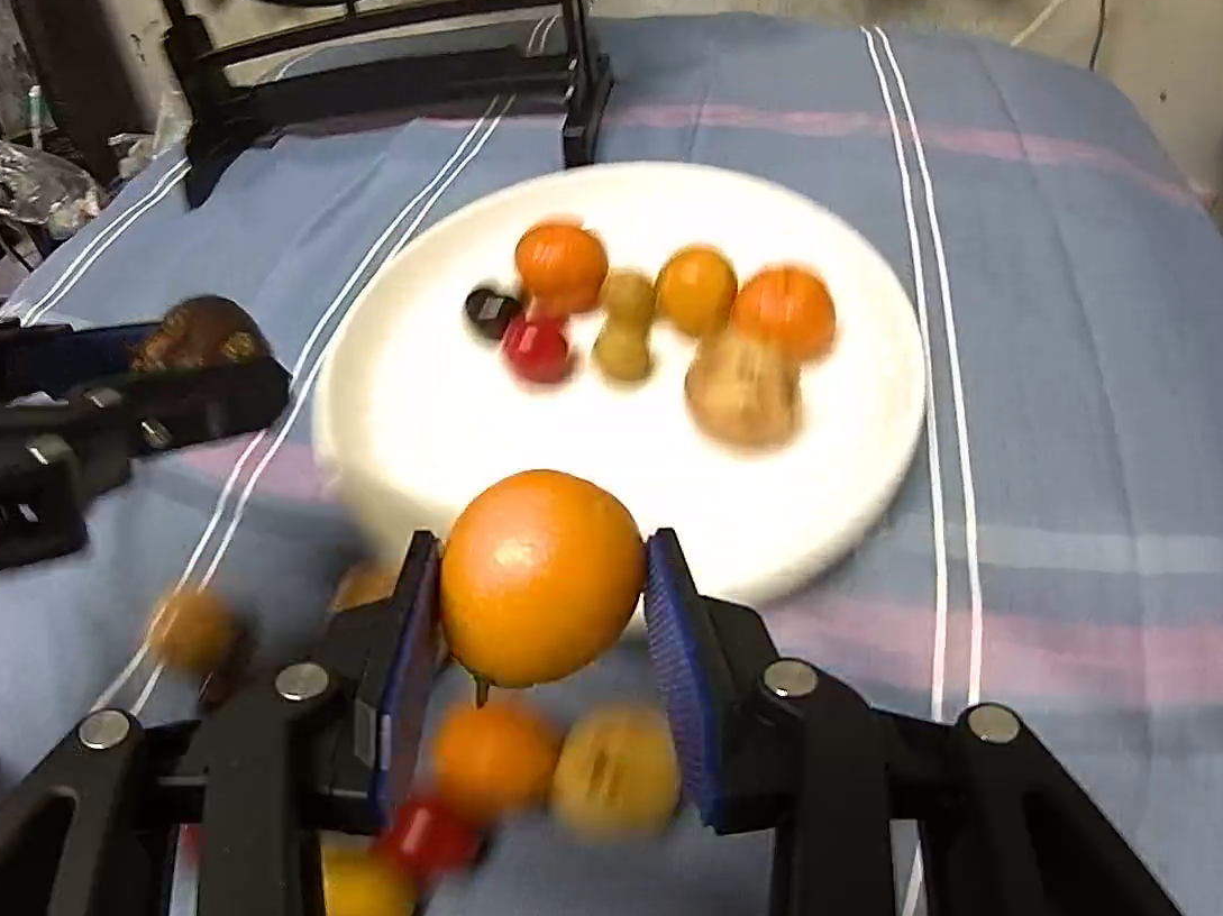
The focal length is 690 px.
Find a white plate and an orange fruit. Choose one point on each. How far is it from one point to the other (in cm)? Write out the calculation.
White plate: at (423, 414), depth ≈ 30.6 cm
Orange fruit: at (542, 566), depth ≈ 10.2 cm
Offset across the image ≈ 5.6 cm
Depth offset = 30.6 - 10.2 = 20.4 cm
Straight-line distance = sqrt(offset across the image^2 + depth offset^2) = sqrt(5.6^2 + 20.4^2) = 21.2 cm
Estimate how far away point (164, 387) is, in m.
0.128
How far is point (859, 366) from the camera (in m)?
0.270
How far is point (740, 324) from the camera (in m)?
0.286
